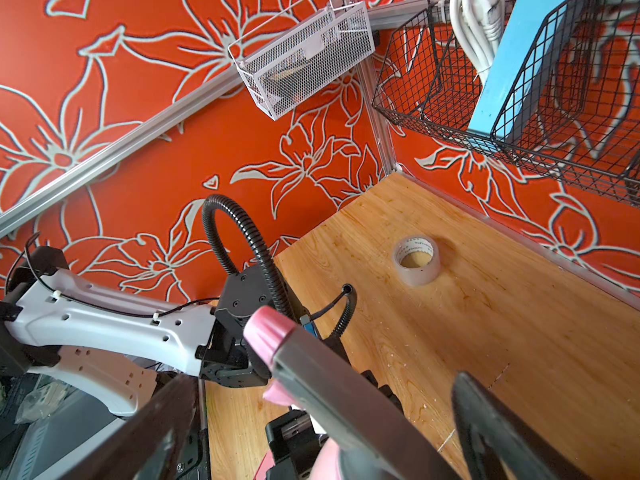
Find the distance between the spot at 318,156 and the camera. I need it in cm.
About 77.5 centimetres.
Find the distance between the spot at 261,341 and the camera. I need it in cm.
About 8.6 centimetres.
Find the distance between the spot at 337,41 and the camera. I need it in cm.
About 50.5 centimetres.
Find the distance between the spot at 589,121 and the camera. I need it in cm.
About 34.2 centimetres.
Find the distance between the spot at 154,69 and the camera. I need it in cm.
About 53.9 centimetres.
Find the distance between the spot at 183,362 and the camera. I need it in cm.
About 30.2 centimetres.
